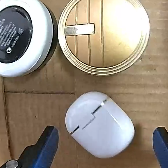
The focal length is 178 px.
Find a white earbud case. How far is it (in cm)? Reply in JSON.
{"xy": [99, 125], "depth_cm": 12.8}
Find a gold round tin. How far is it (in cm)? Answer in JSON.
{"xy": [105, 30], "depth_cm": 11.3}
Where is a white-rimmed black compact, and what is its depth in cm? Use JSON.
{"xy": [17, 35], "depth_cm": 12.5}
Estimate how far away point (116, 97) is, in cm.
14.8
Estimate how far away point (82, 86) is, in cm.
15.1
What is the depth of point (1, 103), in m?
0.17
